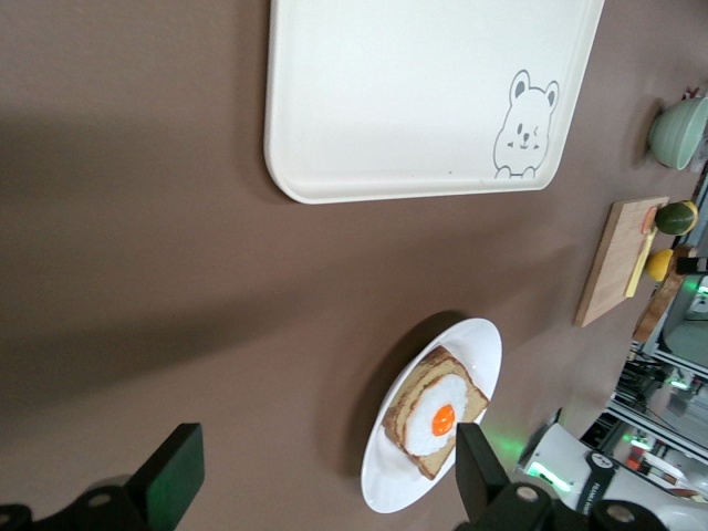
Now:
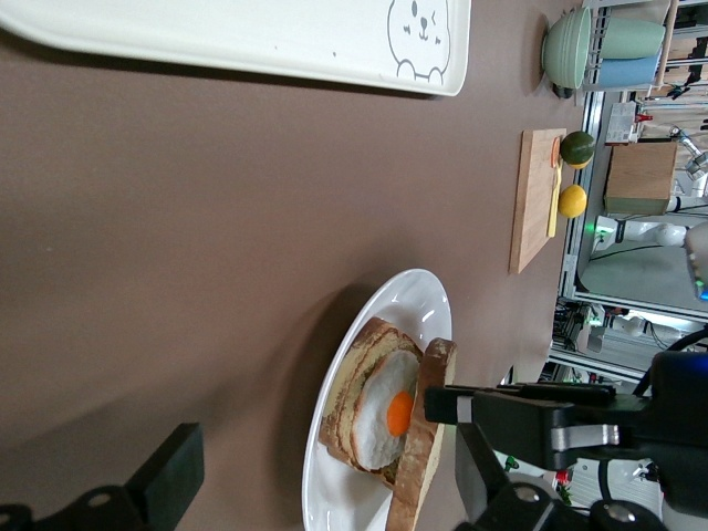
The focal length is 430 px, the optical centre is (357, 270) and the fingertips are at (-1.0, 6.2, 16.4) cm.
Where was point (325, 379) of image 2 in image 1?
[397, 384]
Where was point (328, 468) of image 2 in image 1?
[383, 444]
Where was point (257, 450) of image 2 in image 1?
[342, 419]
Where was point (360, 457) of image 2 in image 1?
[406, 443]
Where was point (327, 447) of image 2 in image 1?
[385, 429]
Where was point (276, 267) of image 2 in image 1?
[381, 307]
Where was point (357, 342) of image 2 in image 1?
[423, 361]
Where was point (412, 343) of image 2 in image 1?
[464, 371]
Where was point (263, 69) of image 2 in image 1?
[403, 195]
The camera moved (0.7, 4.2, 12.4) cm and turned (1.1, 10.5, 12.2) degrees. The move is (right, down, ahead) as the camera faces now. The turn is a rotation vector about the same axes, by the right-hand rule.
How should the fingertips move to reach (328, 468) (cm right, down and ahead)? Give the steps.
Match in image 1: (383, 444)
Lens distortion: small, but the point shifts too little to triangulate reliably
Estimated depth ≈ 30.7 cm
Right of the camera ≈ -2.1 cm
Down from the camera ≈ 14.3 cm
Offset = (right, down, depth) - fingertips = (-2.1, 14.3, 30.7) - (-1.0, 6.2, 16.4) = (-1.1, 8.1, 14.3) cm
Would the fingertips close on that exact spot? no
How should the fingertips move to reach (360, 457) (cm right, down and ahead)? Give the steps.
Match in image 1: (406, 443)
Lens distortion: small, but the point shifts too little to triangulate reliably
Estimated depth ≈ 29.9 cm
Right of the camera = (x - centre x) × depth / focal length = (360 - 357) × 29.9 / 430 = 0.2 cm
Down from the camera = (y - centre y) × depth / focal length = (457 - 270) × 29.9 / 430 = 13.0 cm
Offset = (right, down, depth) - fingertips = (0.2, 13.0, 29.9) - (-1.0, 6.2, 16.4) = (1.2, 6.8, 13.5) cm
Would the fingertips close on that exact spot? no
